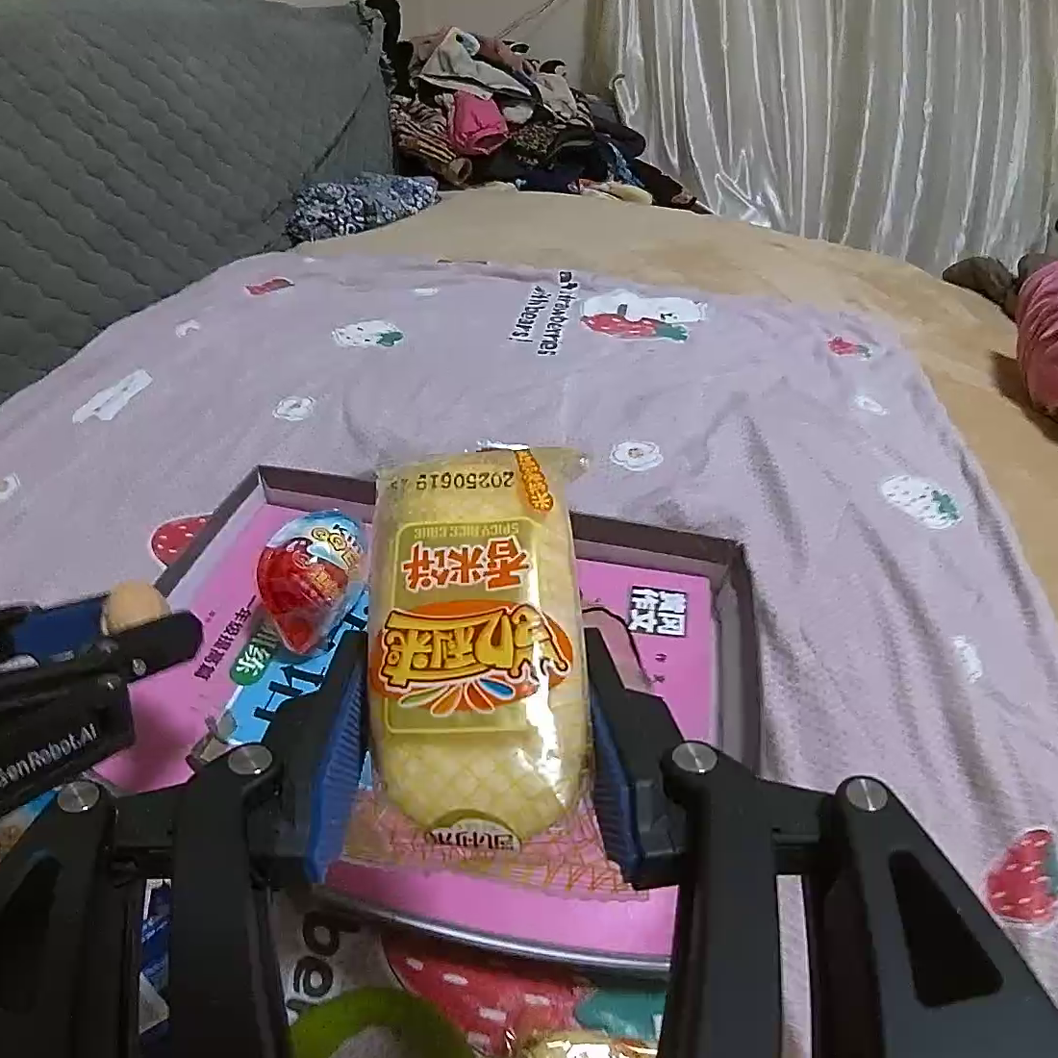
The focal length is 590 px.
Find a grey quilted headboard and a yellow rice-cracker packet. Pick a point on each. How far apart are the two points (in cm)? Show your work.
Grey quilted headboard: at (28, 139), depth ≈ 50.6 cm
Yellow rice-cracker packet: at (477, 661), depth ≈ 9.5 cm
Difference across the image ≈ 77.7 cm
Depth difference = 50.6 − 9.5 = 41.1 cm
Straight-line distance = √(difference across the image² + depth difference²) = √(77.7² + 41.1²) = 87.9 cm
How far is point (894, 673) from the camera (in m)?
0.25
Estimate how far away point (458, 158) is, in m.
1.43
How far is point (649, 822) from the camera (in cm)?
6.6
